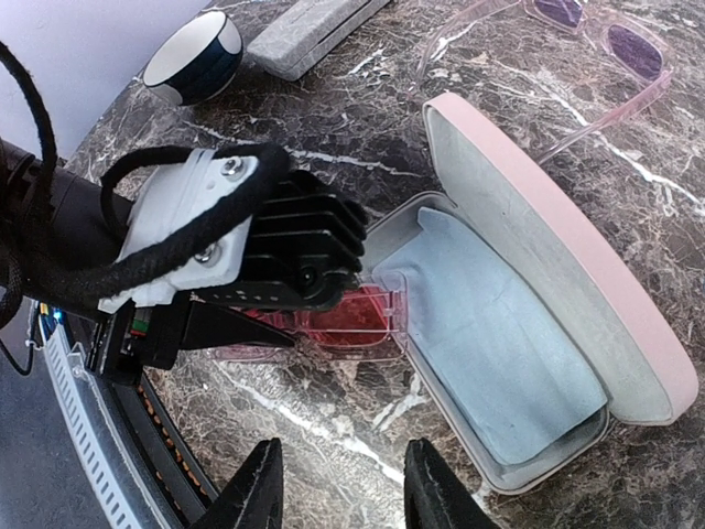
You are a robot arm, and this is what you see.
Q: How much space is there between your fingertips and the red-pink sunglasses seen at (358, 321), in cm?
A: 12.2 centimeters.
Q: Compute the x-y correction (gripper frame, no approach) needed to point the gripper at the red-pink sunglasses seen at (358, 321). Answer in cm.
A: 0.8 centimeters right; 3.4 centimeters down.
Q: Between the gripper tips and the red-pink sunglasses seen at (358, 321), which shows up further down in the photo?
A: The gripper tips.
